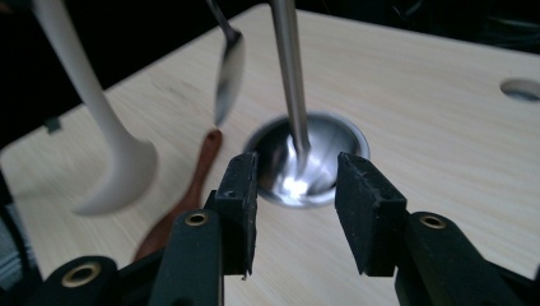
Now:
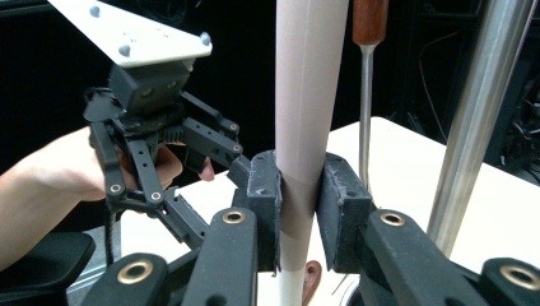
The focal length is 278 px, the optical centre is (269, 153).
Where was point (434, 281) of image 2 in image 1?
on the gripper
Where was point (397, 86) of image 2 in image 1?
out of view
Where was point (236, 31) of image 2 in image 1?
out of view
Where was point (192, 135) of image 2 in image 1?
out of view
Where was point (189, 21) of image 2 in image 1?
out of view
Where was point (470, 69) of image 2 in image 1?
out of view
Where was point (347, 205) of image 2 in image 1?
on the gripper
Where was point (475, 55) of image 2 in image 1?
out of view
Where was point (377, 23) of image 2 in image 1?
out of view
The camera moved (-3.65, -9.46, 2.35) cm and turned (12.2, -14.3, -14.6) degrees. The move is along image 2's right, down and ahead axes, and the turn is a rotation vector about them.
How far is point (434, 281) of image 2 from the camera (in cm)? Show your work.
Match in image 1: it moves with the camera, so can't triangulate
Depth by eye ≈ 4.9 cm
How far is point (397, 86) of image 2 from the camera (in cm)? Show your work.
Match in image 1: out of view, so can't triangulate
Depth by eye ≈ 139.3 cm
